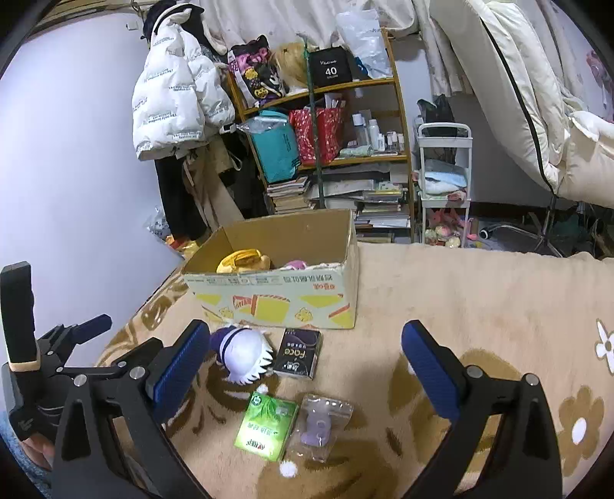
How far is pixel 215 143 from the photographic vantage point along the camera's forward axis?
100.3cm

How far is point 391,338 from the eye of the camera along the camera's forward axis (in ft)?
0.926

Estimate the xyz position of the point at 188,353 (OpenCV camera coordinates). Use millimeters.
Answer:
(-48, 40, 82)

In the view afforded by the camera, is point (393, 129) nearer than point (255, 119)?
No

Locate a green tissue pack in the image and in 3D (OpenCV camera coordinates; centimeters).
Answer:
(267, 428), at (-4.1, 18.4, 19.9)

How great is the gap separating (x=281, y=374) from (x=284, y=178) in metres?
0.906

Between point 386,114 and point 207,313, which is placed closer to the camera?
point 207,313

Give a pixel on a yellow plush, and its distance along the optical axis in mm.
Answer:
(244, 261), 379 mm

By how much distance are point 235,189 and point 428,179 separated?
93.9 centimetres

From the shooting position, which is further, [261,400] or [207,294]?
[207,294]

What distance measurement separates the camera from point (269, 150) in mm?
933

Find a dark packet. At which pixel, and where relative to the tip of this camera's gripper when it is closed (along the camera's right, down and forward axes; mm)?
(299, 355), offset (-8, 86, 141)

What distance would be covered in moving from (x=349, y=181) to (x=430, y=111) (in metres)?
0.513

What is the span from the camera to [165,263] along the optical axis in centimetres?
122.9

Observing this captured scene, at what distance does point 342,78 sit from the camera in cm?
72.7

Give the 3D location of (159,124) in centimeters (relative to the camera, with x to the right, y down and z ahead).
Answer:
(-52.6, -46.9, 63.7)

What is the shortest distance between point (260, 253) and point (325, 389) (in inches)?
9.92

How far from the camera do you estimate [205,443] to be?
0.211 meters

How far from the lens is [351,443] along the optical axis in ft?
0.622

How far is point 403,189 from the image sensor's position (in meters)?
0.990

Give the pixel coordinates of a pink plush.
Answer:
(294, 265)
